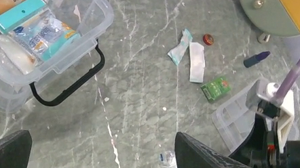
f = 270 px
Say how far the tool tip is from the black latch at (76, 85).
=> 0.18 m
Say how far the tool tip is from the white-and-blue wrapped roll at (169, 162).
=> 0.30 m
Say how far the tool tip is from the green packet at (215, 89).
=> 0.42 m
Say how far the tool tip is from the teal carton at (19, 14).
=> 0.28 m
